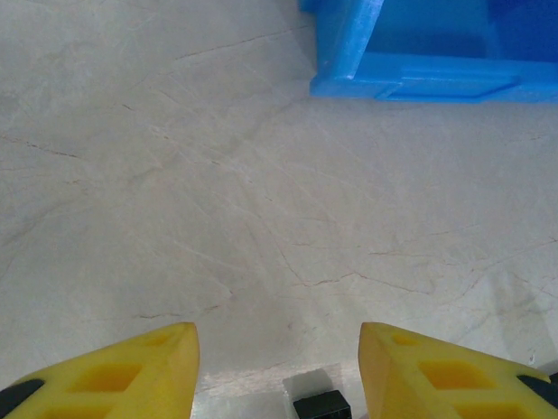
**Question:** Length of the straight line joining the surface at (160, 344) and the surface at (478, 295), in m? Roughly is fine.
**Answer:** 0.25 m

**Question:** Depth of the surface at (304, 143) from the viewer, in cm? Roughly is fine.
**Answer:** 23 cm

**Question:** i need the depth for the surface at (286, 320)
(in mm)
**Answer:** 227 mm

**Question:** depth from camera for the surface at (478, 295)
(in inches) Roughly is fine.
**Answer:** 10 in

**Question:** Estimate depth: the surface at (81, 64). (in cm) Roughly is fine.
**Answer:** 20 cm

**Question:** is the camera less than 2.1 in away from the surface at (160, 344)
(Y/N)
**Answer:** N

